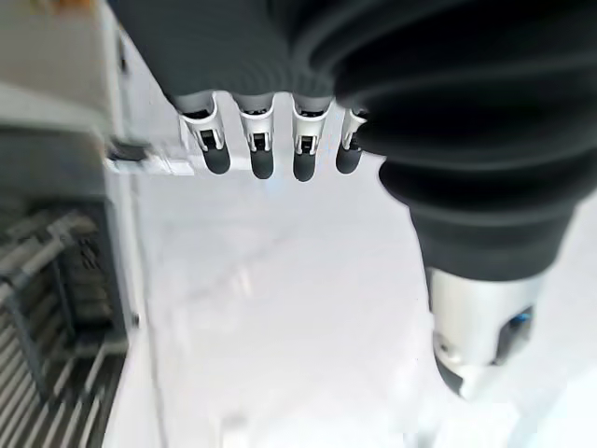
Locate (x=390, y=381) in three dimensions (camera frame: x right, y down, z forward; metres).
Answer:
(0.220, 0.352, 0.723)

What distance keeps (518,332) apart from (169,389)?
0.668m

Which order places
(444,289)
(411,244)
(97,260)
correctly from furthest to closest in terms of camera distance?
(411,244)
(97,260)
(444,289)

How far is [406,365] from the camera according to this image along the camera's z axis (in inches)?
28.67

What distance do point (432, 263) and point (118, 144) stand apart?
1.565ft

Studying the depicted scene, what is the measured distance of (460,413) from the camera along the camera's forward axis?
79.5cm

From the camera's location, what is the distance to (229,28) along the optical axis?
6.1 centimetres

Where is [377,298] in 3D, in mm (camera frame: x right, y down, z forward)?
(177, 136, 682)

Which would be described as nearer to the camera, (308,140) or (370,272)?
(308,140)

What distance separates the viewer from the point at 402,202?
0.213 feet

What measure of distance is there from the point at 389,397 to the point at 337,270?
367 mm

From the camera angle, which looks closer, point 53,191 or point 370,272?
point 53,191

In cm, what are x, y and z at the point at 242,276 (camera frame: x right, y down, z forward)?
(-12.5, 7.4, 59.5)

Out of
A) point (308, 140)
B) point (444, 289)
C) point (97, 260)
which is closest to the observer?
point (444, 289)

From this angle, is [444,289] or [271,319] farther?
[271,319]

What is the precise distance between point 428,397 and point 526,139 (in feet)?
2.909

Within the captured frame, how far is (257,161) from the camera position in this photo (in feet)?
0.592

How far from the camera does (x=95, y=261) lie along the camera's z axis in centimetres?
38.4

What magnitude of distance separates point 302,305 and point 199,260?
9.41 inches

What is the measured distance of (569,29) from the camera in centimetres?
3.6

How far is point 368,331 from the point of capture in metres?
0.689

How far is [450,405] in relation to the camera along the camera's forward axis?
2.567 feet

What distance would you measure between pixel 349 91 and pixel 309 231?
55.9 centimetres
